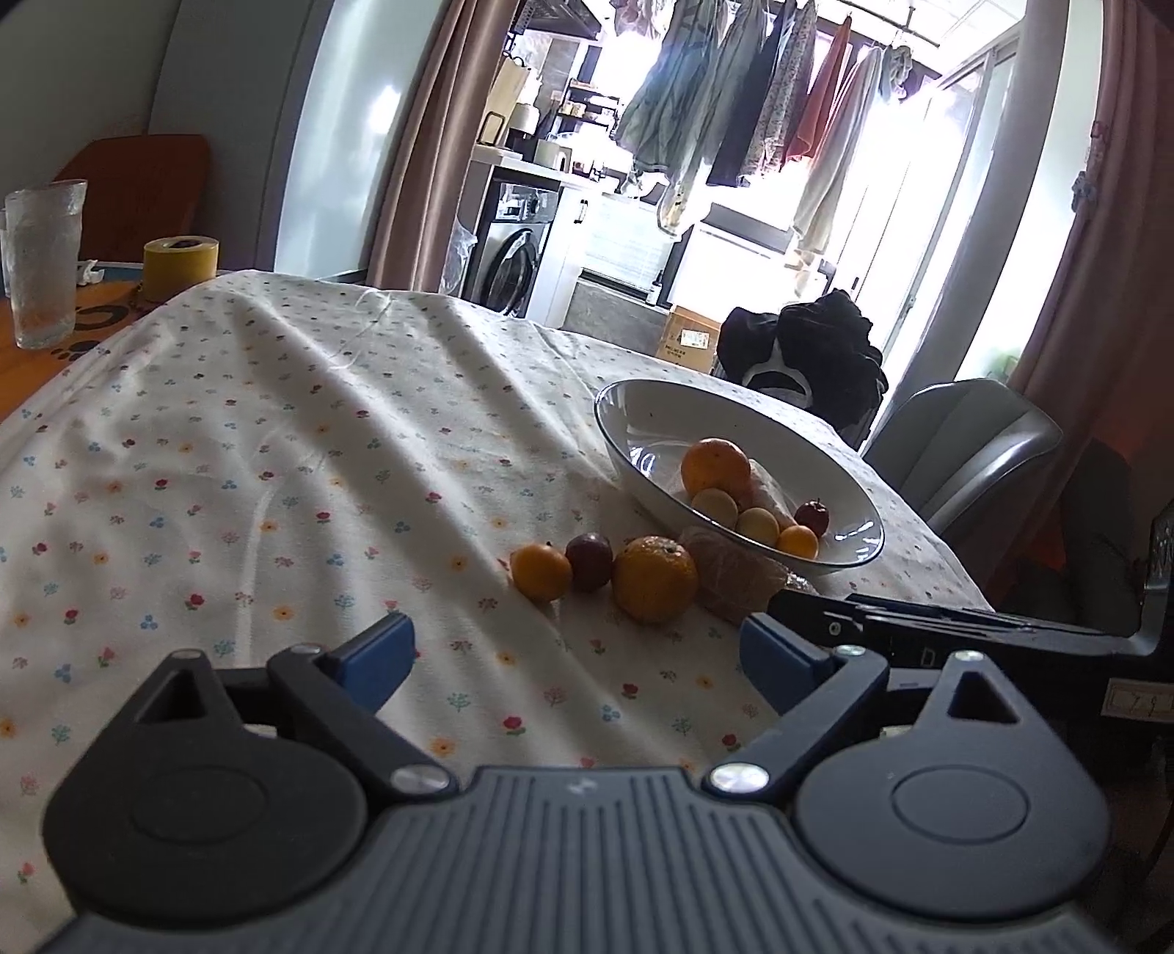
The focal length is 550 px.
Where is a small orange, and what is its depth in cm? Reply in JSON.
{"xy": [654, 571], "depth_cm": 22.2}
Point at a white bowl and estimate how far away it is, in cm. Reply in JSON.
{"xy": [650, 422], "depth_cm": 37.8}
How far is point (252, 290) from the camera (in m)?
0.414
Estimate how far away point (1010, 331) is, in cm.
93.1
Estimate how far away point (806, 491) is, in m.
0.369
